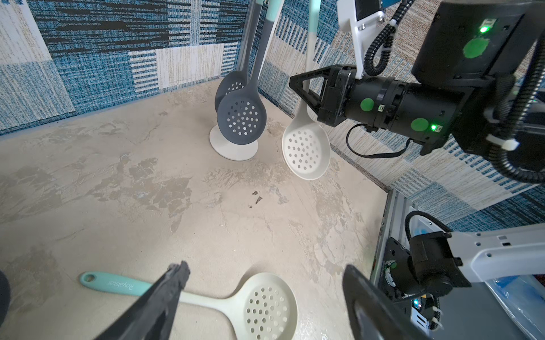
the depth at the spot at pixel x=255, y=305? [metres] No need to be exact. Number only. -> 0.31
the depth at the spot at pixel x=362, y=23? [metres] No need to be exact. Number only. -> 0.22
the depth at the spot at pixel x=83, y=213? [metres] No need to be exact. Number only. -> 0.32
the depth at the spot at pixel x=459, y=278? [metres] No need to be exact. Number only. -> 0.32
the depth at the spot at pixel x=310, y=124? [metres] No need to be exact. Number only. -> 0.32
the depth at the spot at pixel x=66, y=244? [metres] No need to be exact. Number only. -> 0.29
